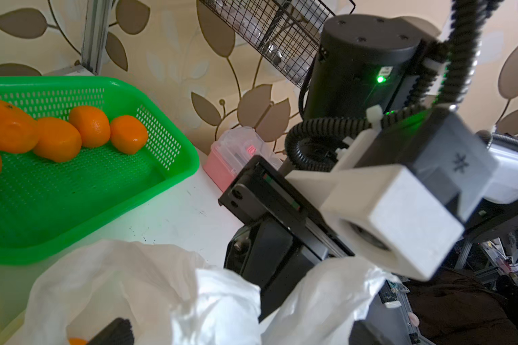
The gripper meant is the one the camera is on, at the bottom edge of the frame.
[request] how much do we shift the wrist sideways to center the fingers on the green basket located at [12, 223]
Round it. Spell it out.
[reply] Left by thirty-three centimetres.
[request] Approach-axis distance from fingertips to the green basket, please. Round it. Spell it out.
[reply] Twenty-two centimetres.
